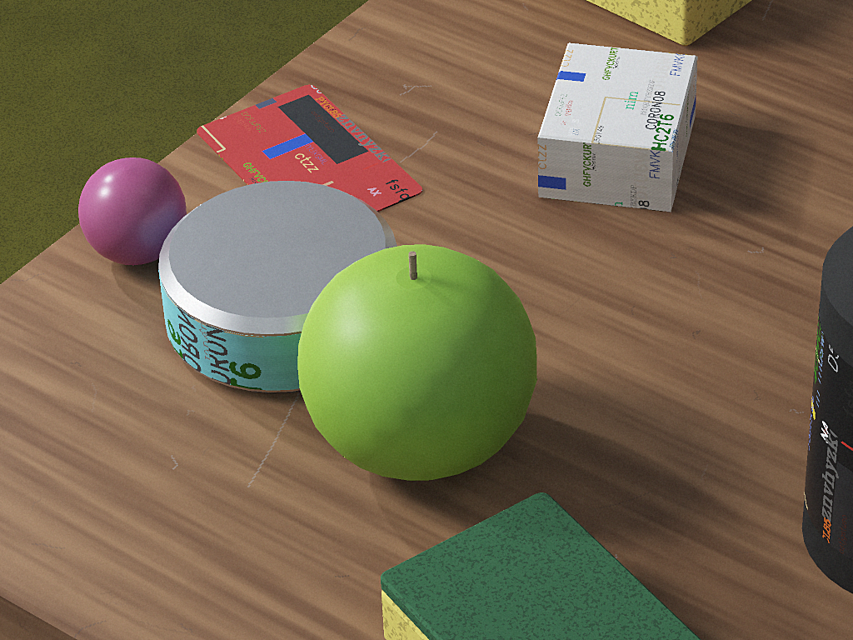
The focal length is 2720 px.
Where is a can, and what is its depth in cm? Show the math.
Location: (259, 276)
Opposite edges: (195, 370), (320, 184)
Apparent size = √((320 - 195)² + (370 - 184)²) = 224 px
Actual size ≈ 8.5 cm
Depth = focal length · actual size / apparent size = 2720 · 8.5 / 224 = 103.2 cm
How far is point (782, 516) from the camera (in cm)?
90.4
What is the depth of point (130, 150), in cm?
234.2
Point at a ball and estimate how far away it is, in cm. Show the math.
Location: (130, 210)
Opposite edges: (100, 254), (157, 164)
Apparent size = √((157 - 100)² + (254 - 164)²) = 107 px
Actual size ≈ 3.9 cm
Depth = focal length · actual size / apparent size = 2720 · 3.9 / 107 = 99.1 cm
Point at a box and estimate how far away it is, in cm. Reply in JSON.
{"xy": [617, 127], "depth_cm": 102.0}
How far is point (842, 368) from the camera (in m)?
0.825
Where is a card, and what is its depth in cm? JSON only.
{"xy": [308, 148], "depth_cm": 106.5}
